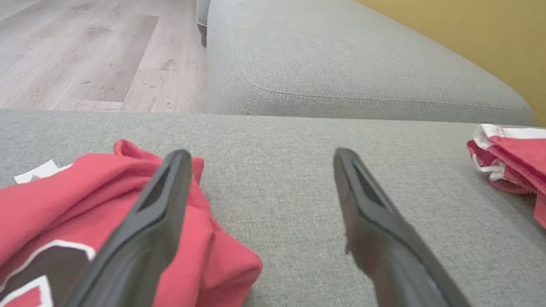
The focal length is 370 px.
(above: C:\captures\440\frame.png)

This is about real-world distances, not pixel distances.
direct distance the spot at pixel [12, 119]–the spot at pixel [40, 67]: 114.5 cm
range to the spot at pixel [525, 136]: 28.4 cm
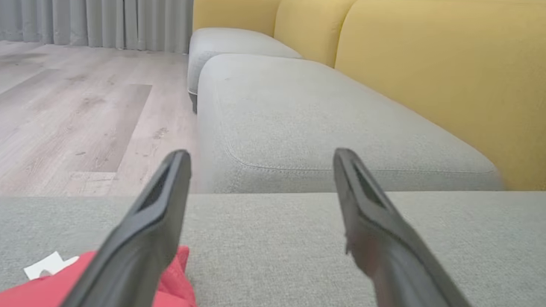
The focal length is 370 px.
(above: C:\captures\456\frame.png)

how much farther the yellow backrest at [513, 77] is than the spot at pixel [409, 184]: 10.6 cm
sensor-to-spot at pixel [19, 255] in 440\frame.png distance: 12.4 cm
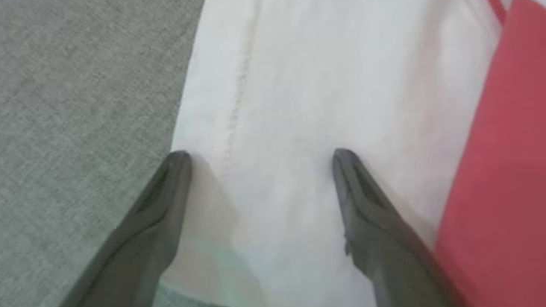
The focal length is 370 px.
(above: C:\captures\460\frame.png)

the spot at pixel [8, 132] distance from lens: 11.2 cm
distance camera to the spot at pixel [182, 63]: 11.0 cm
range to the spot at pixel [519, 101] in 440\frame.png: 66.0 cm
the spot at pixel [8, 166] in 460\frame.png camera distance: 11.0 cm
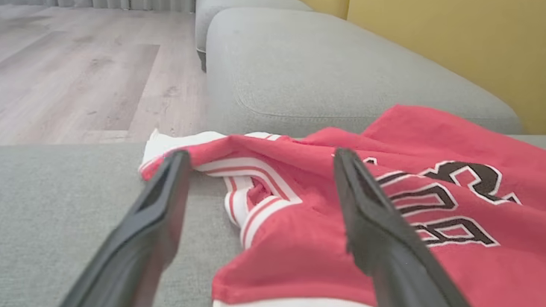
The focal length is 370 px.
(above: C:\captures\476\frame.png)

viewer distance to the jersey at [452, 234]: 26.7 cm
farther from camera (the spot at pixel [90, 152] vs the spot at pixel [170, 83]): the spot at pixel [170, 83]
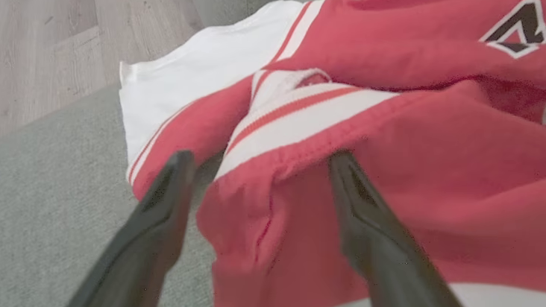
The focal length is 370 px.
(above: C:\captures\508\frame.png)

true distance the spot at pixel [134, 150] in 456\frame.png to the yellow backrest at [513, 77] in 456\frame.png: 117.0 cm
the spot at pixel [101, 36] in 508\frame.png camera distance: 90.8 cm
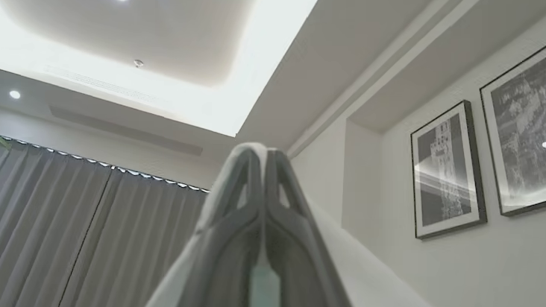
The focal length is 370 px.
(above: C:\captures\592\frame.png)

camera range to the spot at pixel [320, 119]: 274.2 cm
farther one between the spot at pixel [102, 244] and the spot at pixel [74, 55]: the spot at pixel [102, 244]
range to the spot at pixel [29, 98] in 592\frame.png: 317.9 cm
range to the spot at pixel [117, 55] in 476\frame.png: 187.8 cm
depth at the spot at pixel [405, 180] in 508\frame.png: 11.3 cm
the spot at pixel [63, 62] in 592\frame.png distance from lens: 287.8 cm
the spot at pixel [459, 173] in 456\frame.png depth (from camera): 67.6 cm
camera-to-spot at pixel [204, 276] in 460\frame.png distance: 10.3 cm
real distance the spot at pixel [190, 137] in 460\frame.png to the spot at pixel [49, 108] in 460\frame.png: 4.9 cm
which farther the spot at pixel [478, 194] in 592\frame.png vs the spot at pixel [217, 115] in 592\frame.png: the spot at pixel [217, 115] in 592\frame.png
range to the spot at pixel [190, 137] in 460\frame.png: 10.4 cm
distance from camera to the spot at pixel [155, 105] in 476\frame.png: 136.3 cm
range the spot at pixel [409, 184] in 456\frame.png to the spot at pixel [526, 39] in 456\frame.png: 40.3 cm
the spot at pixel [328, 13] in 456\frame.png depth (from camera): 169.1 cm
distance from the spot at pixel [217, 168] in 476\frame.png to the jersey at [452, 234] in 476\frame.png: 18.6 cm
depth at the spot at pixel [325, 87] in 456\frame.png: 103.2 cm
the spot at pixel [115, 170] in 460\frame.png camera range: 10.8 cm
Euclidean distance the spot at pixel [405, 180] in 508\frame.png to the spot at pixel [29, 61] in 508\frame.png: 107.6 cm
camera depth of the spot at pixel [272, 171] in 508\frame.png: 10.1 cm
